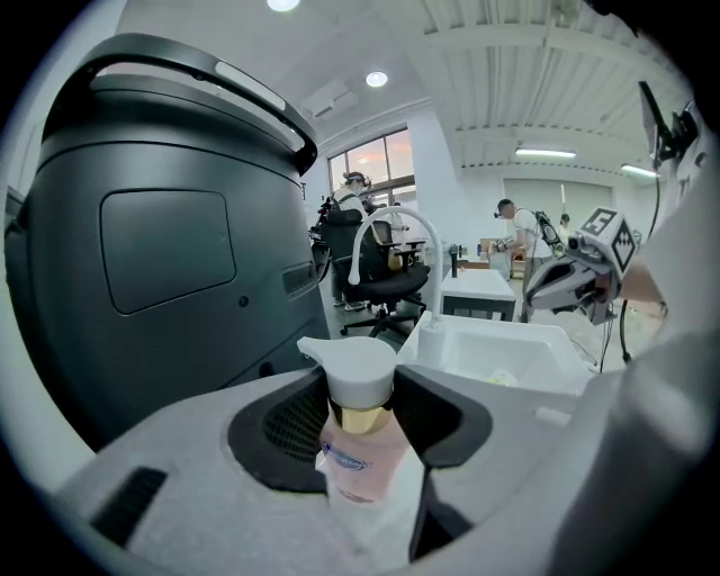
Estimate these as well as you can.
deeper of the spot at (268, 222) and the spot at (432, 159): the spot at (432, 159)
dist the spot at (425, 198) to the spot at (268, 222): 5042 millimeters
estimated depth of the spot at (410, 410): 83 millimeters
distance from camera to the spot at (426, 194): 4253 millimeters
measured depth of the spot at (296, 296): 328 millimeters
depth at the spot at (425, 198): 4299 millimeters
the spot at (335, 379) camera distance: 89 millimeters
